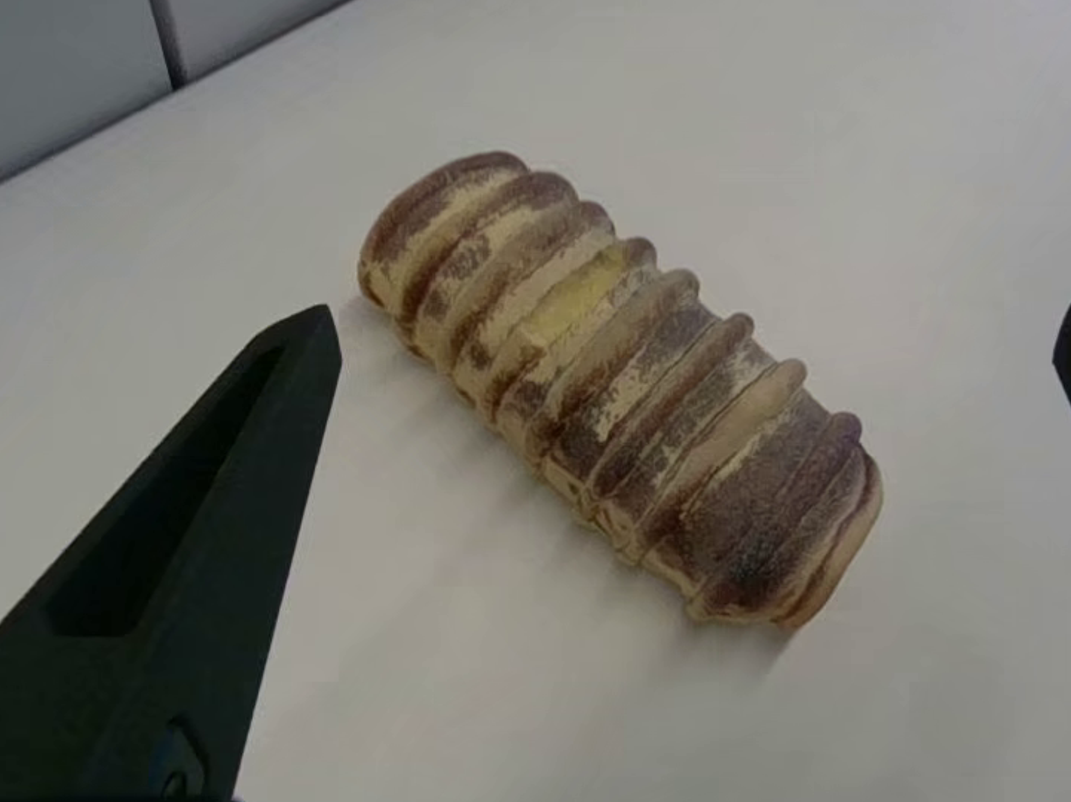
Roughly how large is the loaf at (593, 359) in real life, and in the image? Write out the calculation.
Actual size ≈ 15.0 cm
Edges: (400, 193), (843, 574)
Apparent size = √((843 - 400)² + (574 - 193)²) = 584 px
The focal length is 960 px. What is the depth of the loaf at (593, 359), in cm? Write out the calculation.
Depth = focal length × actual size / apparent size = 960 × 15.0 / 584 = 24.7 cm
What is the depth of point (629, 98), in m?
0.34
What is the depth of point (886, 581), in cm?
26.7
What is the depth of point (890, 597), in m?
0.26
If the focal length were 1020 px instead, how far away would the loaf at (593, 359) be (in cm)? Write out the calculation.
Depth = focal length × actual size / apparent size = 1020 × 15.0 / 584 = 26.2 cm
